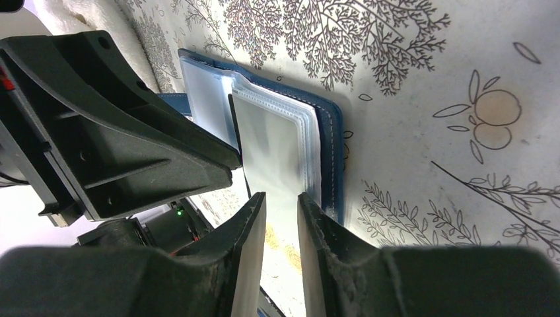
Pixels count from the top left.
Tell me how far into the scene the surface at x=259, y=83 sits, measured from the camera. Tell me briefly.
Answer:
That's 14.4 cm.
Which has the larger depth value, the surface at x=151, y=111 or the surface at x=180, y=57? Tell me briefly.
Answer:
Probably the surface at x=180, y=57.
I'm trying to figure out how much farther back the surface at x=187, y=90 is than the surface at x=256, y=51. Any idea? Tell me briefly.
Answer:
Estimated 8.1 cm.
